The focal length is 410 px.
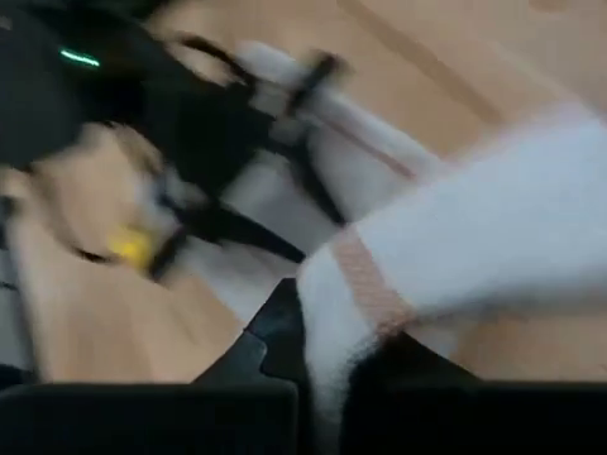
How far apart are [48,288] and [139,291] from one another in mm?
113

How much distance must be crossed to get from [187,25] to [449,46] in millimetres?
275

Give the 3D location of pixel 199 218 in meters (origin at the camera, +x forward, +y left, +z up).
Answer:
(0.240, 0.062, 0.006)

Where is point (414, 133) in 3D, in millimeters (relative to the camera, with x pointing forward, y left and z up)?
(305, -80, 69)

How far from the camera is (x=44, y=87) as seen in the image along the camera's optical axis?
165 mm

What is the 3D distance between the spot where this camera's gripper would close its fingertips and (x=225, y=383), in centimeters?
5.7

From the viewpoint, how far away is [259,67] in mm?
375

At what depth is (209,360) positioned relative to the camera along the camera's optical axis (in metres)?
0.301

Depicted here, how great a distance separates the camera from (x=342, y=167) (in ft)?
1.018

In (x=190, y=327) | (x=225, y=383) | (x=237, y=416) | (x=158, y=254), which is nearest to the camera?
(x=237, y=416)

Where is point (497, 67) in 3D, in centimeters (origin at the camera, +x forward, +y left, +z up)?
(30.1, -13.8, 11.4)

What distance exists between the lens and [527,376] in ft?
0.768

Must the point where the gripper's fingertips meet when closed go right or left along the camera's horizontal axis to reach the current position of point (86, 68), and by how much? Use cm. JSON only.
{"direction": "left", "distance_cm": 9.8}

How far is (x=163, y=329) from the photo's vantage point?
322 millimetres

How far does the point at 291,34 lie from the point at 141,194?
0.205 metres

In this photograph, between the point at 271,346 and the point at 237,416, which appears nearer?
the point at 237,416

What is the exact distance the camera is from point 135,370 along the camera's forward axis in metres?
0.319

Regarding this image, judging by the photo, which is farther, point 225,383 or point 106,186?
point 106,186

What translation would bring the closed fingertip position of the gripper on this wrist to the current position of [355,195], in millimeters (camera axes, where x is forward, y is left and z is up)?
(189, -34, 42)

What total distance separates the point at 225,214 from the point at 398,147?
0.454 feet

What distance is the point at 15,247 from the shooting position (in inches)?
16.39

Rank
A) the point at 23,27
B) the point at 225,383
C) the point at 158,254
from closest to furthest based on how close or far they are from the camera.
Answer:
the point at 225,383
the point at 23,27
the point at 158,254

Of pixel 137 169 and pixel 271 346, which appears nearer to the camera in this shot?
pixel 271 346

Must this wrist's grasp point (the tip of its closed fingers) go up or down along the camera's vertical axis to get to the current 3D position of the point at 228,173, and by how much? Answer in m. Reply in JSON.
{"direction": "up", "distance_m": 0.050}

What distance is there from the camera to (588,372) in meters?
0.227

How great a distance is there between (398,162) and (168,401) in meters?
0.282

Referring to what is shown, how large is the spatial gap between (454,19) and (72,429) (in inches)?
14.55
